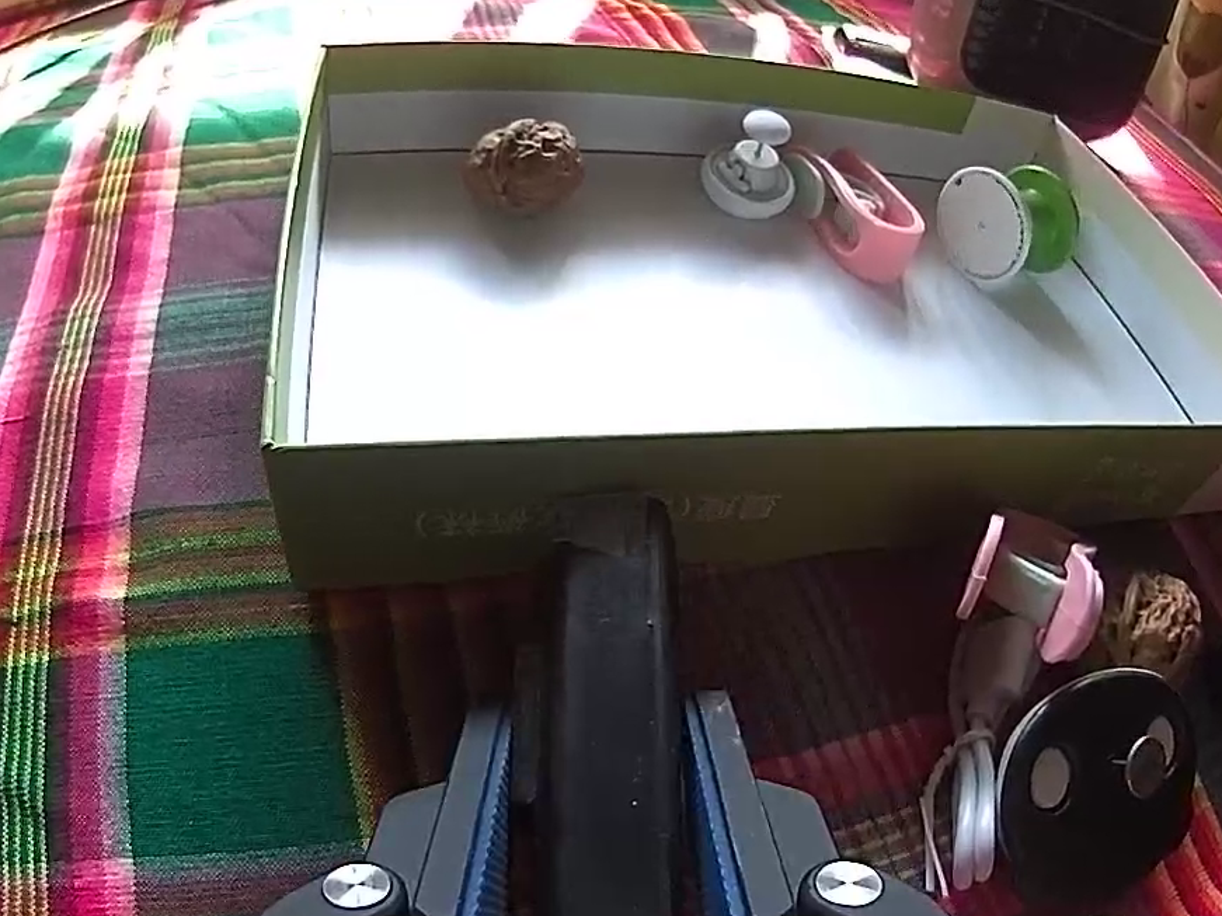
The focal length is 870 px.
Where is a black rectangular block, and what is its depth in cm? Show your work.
Position in the image: (605, 724)
Opposite edges: (540, 735), (680, 736)
Span in the image = sqrt((680 - 540)^2 + (736 - 735)^2) = 140 px
Physical span: about 1.8 cm
Depth = focal length * physical span / span in the image = 870 * 1.8 / 140 = 11.2 cm
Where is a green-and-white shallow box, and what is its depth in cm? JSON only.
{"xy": [738, 501], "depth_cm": 14.1}
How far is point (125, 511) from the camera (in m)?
0.147
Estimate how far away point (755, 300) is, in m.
0.210
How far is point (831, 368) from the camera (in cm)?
19.8
